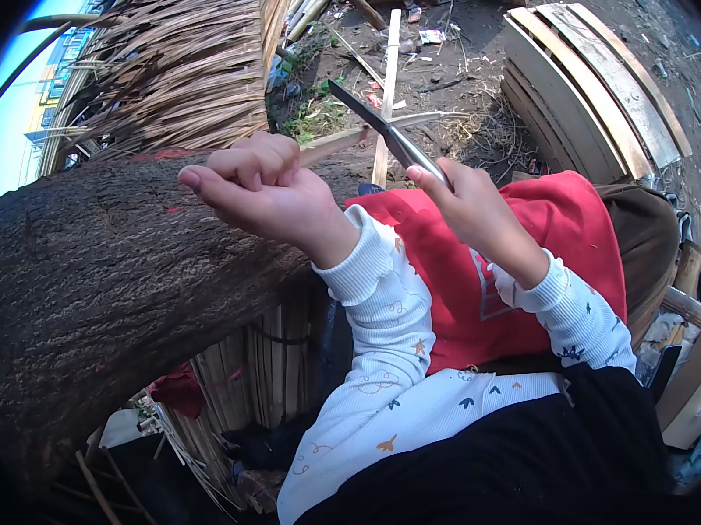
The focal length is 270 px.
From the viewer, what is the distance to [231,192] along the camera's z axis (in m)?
0.141

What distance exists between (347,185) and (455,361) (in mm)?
392

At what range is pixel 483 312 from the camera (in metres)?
0.361

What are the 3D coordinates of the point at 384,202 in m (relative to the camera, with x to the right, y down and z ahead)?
(0.044, -0.080, 0.350)

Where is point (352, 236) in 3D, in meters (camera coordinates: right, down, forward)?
(0.001, -0.023, 0.242)

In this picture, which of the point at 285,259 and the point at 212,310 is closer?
the point at 212,310

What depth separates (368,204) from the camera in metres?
0.349

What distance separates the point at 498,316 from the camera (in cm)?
35.9

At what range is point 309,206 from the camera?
179mm

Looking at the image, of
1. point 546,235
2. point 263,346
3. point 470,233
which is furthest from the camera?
point 263,346

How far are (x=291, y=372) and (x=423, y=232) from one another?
57.3 cm

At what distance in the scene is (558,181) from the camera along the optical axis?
27.8 centimetres

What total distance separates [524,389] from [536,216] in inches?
9.23

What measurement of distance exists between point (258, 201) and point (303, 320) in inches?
21.81

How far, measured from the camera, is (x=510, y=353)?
0.364 m

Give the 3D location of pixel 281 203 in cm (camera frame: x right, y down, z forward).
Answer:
(-4.3, -3.7, 16.1)

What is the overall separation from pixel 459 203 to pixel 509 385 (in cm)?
23.3

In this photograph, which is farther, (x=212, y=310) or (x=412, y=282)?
(x=412, y=282)

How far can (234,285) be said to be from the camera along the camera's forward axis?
0.272m

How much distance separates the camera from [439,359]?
14.58 inches

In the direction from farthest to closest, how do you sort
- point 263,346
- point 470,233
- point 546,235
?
point 263,346 → point 546,235 → point 470,233

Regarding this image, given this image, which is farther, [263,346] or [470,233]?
[263,346]

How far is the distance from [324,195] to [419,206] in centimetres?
19.3
